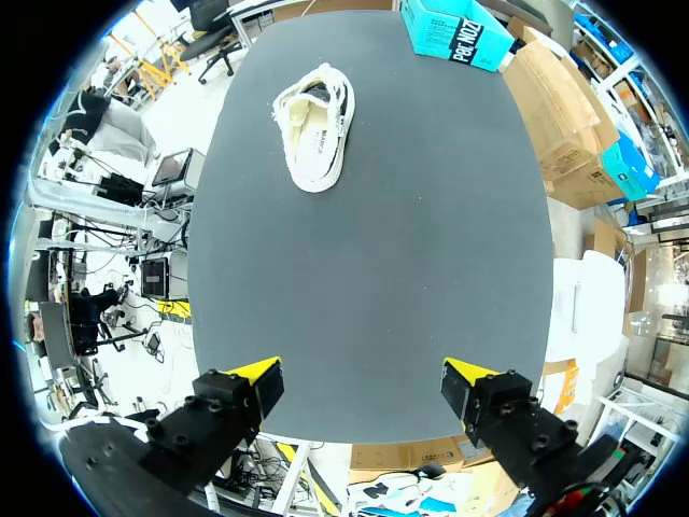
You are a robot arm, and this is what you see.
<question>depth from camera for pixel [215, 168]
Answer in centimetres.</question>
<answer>33.7 centimetres</answer>
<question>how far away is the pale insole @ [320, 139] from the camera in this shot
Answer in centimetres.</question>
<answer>30.9 centimetres</answer>
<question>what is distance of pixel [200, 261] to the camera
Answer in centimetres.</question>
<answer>33.4 centimetres</answer>
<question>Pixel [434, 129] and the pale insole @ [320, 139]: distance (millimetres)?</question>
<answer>202 millimetres</answer>
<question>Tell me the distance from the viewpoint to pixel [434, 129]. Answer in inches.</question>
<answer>12.9 inches</answer>
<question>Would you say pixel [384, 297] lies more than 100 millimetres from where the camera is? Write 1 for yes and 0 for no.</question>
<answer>1</answer>
